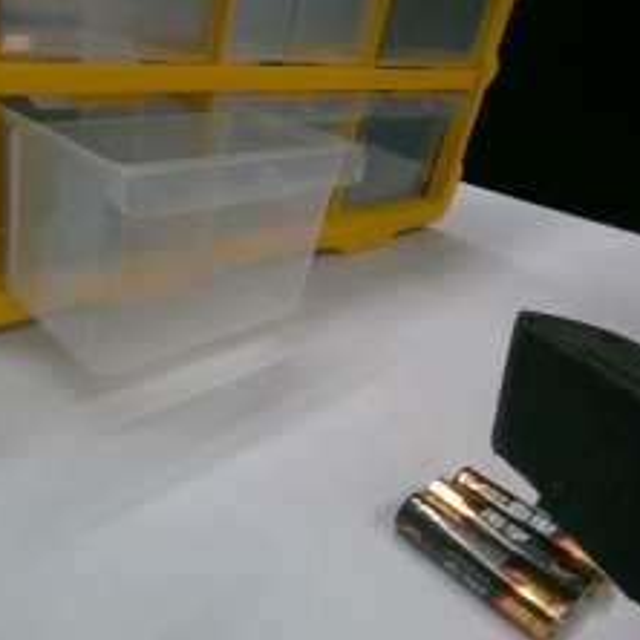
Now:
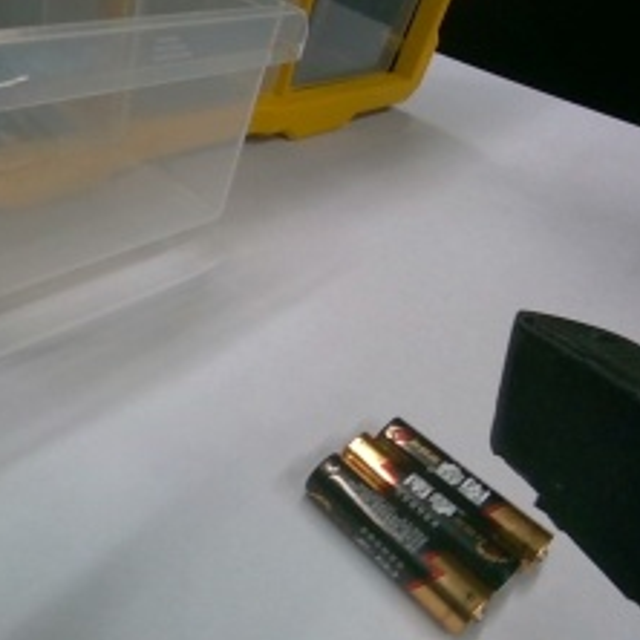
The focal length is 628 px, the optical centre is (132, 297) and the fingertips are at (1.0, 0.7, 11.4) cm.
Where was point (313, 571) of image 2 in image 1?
[410, 587]
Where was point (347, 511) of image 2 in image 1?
[434, 537]
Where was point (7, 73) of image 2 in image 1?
[161, 191]
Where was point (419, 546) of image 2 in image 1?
[501, 563]
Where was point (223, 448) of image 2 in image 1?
[319, 492]
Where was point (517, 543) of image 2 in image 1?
[586, 566]
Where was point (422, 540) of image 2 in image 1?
[503, 558]
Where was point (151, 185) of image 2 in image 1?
[234, 288]
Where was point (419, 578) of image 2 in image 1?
[503, 590]
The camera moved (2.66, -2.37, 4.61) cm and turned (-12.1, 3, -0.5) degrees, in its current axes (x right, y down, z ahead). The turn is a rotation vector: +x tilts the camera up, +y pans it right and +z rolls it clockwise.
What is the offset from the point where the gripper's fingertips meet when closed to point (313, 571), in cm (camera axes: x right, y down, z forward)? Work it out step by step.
In image 1: (410, 587)
Lens distortion: small
With the camera's turn undone = (410, 587) rotated by (12.1, -3, 0.5) degrees = (352, 436)
Shift in y = 436 − 571 = -135 px
Pixels from centre = 436 − 297 = 139 px
Depth = (focal length × move down − pixels from centre × move ahead) ÷ shift = (628 × (-2.37) − 139 × 4.61) ÷ (-135) = (-1488.36 − 640.79) ÷ (-135) = -2129.15 ÷ (-135) = 15.8 cm
Right of the camera = (x − centre x) × depth ÷ focal length = (313 − 132) × 15.8 ÷ 628 = 4.6 cm
Down from the camera = (y − centre y) × depth ÷ focal length = (571 − 297) × 15.8 ÷ 628 = 6.9 cm
Offset = (right, down, depth) − fingertips = (4.6, 6.9, 15.8) − (1.0, 0.7, 11.4) = (3.6, 6.2, 4.4) cm
Would closing now pinch that exact spot? no
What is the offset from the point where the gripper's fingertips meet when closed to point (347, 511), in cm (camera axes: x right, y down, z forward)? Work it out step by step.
In image 1: (434, 537)
Lens distortion: small
With the camera's turn undone = (434, 537) rotated by (12.1, -3, 0.5) degrees = (378, 393)
Shift in y = 393 − 511 = -118 px
Pixels from centre = 393 − 297 = 96 px
Depth = (focal length × move down − pixels from centre × move ahead) ÷ shift = (628 × (-2.37) − 96 × 4.61) ÷ (-118) = (-1488.36 − 442.56) ÷ (-118) = -1930.92 ÷ (-118) = 16.4 cm
Right of the camera = (x − centre x) × depth ÷ focal length = (347 − 132) × 16.4 ÷ 628 = 5.6 cm
Down from the camera = (y − centre y) × depth ÷ focal length = (511 − 297) × 16.4 ÷ 628 = 5.6 cm
Offset = (right, down, depth) − fingertips = (5.6, 5.6, 16.4) − (1.0, 0.7, 11.4) = (4.6, 4.9, 5.0) cm
Would closing now pinch that exact spot? no
